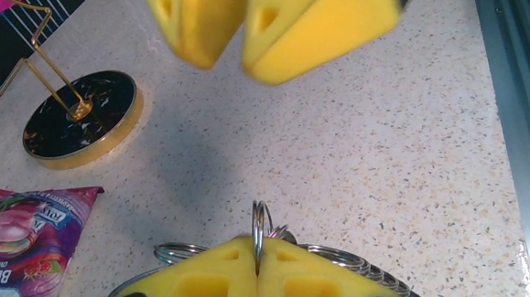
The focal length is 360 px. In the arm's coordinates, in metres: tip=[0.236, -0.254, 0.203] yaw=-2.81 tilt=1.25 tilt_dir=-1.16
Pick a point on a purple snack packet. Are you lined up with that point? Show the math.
Purple snack packet: at (18, 246)
Spot straight below the gripper: below the picture
Offset right in the picture: about -0.263 m
Offset up in the picture: about 0.100 m
Picture right, in the arm's axes = (cos(yaw), sin(yaw)) = (cos(-2.81), sin(-2.81)) = (-0.946, -0.326)
Picture up, in the arm's axes = (-sin(yaw), cos(yaw)) = (0.326, -0.946)
Move = offset right * picture right + offset up * picture up = -0.263 * (-0.946, -0.326) + 0.100 * (0.326, -0.946) = (0.281, -0.009) m
Goal = tip + move = (0.236, -0.254) + (0.281, -0.009) = (0.517, -0.263) m
Distance to move = sqrt(0.281^2 + (-0.009)^2) = 0.281 m
Lined up (within 0.02 m)? 0.281 >= 0.02, so no
